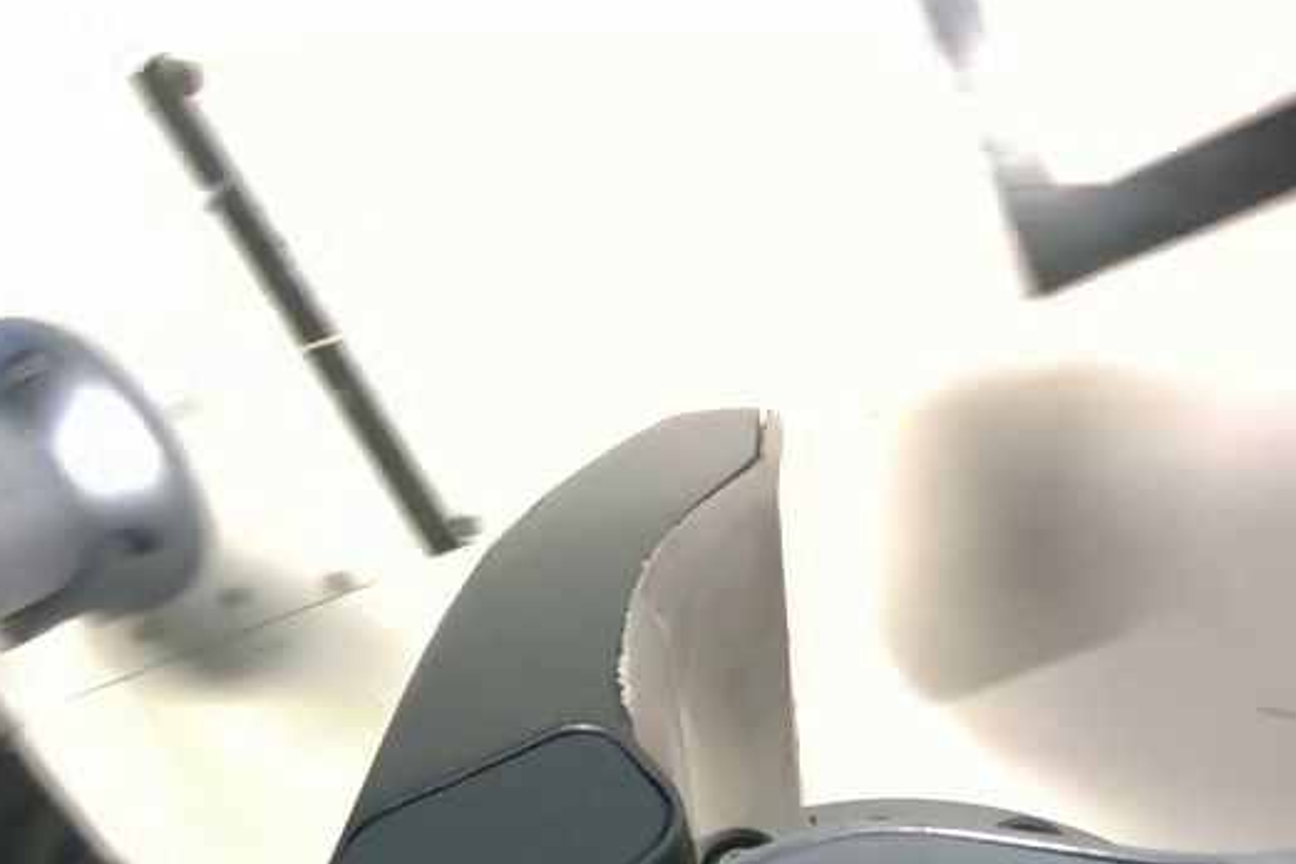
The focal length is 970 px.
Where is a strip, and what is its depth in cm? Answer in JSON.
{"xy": [296, 296], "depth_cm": 26.5}
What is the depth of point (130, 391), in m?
0.298
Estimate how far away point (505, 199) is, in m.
0.231
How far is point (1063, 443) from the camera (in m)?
0.208
